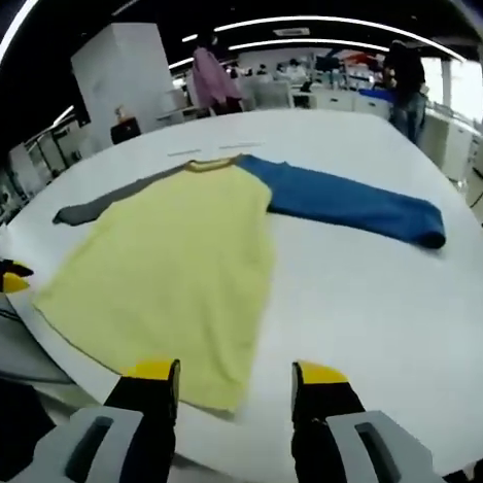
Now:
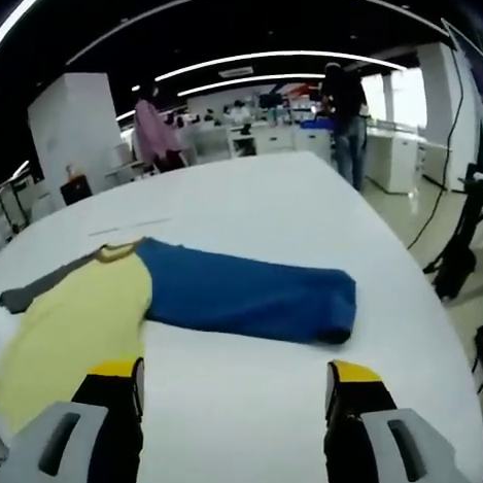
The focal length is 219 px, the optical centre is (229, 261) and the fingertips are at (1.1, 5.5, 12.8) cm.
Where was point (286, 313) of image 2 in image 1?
[392, 222]
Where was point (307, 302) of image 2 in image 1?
[406, 216]
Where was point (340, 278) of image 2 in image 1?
[429, 206]
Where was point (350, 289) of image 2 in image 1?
[438, 215]
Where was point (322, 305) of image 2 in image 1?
[419, 220]
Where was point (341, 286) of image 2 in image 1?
[430, 211]
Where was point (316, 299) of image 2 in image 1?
[413, 216]
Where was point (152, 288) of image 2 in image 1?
[268, 189]
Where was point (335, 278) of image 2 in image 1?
[425, 205]
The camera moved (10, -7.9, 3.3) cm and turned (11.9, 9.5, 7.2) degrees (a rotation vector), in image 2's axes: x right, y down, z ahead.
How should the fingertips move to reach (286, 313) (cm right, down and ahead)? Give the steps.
Match in image 1: (392, 222)
Lens distortion: too large to triangulate
Estimated depth ≈ 21.6 cm
Right of the camera ≈ 5.9 cm
Down from the camera ≈ 5.4 cm
From the fingertips = (right, down, depth) − fingertips = (5.9, 5.4, 21.6) − (1.1, 5.5, 12.8) = (4.8, -0.1, 8.8) cm
Between the fingers? no
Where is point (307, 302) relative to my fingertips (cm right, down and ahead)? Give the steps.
Match in image 1: (406, 216)
Lens distortion: too large to triangulate
Estimated depth ≈ 21.6 cm
Right of the camera ≈ 8.1 cm
Down from the camera ≈ 4.3 cm
From the fingertips = (right, down, depth) − fingertips = (8.1, 4.3, 21.6) − (1.1, 5.5, 12.8) = (7.0, -1.2, 8.8) cm
Between the fingers? no
